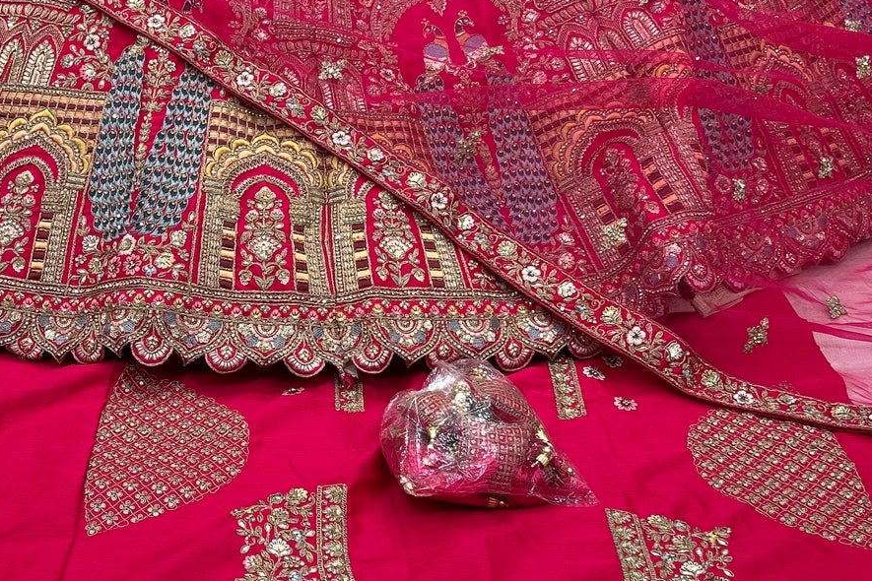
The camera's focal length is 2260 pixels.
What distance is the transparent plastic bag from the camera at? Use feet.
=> 6.7 ft or so.
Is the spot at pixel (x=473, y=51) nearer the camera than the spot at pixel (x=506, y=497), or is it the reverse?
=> Closer: the spot at pixel (x=506, y=497)
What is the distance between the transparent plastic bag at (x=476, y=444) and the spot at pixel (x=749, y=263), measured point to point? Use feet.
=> Approximately 1.4 ft.
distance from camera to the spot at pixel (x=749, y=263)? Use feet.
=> Roughly 7.6 ft from the viewpoint.
